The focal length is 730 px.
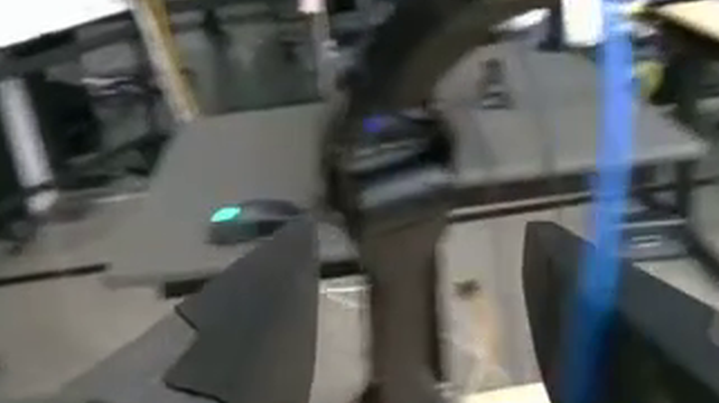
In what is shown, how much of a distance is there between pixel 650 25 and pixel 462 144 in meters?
1.794

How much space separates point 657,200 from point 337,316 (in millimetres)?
1276

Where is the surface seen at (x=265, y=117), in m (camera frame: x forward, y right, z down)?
(1.434, -0.187, -0.169)

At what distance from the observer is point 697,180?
3005 mm

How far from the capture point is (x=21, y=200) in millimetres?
3007

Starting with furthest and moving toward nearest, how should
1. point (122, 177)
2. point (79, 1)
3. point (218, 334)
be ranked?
point (122, 177), point (79, 1), point (218, 334)

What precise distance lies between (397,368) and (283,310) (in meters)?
0.542

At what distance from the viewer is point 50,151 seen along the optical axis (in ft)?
10.447

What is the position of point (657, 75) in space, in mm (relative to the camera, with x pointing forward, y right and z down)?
(2901, 1214, -517)

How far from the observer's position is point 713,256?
2.408 m

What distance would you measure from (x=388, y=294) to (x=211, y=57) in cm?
316.7

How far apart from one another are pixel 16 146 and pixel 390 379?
2.839 metres

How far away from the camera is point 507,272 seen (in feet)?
8.496

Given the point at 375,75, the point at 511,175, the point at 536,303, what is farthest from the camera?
the point at 511,175

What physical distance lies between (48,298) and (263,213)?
2.036 metres

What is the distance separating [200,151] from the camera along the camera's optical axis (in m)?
1.316

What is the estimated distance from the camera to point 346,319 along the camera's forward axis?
238.9 cm

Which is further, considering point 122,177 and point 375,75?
point 122,177

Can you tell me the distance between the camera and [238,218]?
3.225 ft

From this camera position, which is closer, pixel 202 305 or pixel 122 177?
pixel 202 305

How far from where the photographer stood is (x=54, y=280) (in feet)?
9.288

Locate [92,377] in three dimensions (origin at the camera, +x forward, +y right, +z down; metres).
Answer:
(0.064, -0.023, 0.015)
